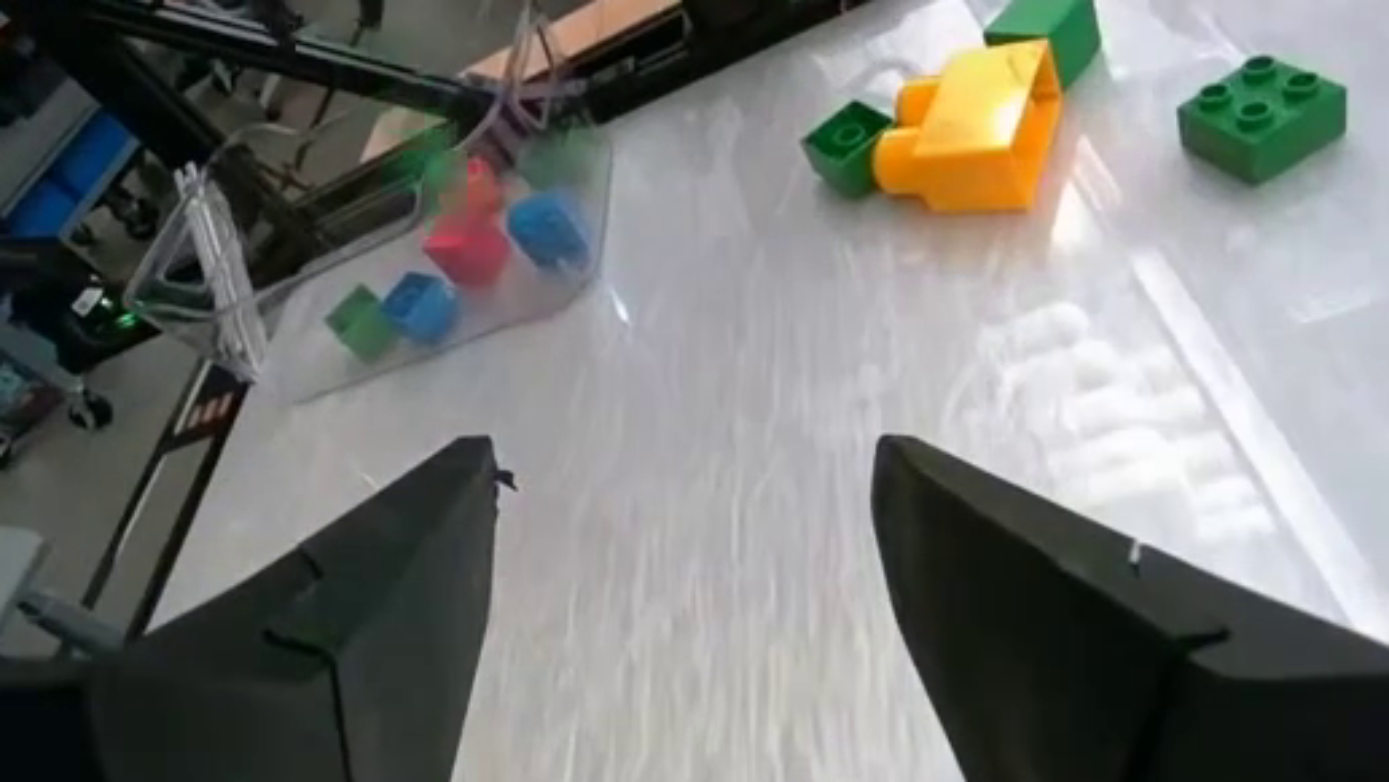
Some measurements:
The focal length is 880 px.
> Someone meant to say 'the right one' of the red block seen at [468, 248] and the yellow block seen at [963, 149], as the camera sees them, but said 'the left one' by mistake. Which did they intend, the yellow block seen at [963, 149] or the red block seen at [468, 248]?
The yellow block.
> If the yellow block seen at [963, 149] tows the blue block seen at [420, 307] behind it, which way is the pair heading in the image, left or right?
Right.
> Does hugging the right side of the frame give less or more clearance from the red block seen at [468, 248] than hugging the left side?
More.
